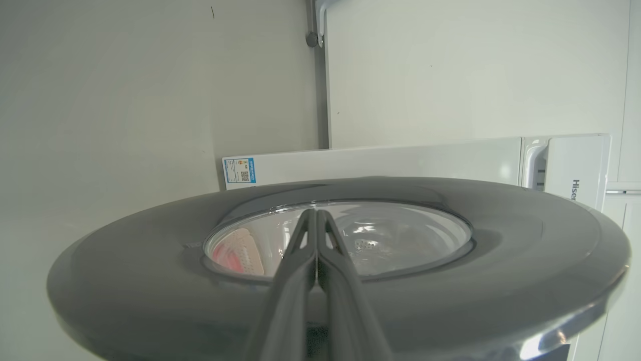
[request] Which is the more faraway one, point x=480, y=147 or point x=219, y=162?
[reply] point x=219, y=162
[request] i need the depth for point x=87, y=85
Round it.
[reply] 39 cm
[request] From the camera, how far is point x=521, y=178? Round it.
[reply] 40 cm
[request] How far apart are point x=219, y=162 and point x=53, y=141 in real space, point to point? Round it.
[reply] 33 cm
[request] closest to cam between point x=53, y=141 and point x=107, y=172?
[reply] point x=53, y=141
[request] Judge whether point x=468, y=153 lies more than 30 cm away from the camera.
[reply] yes
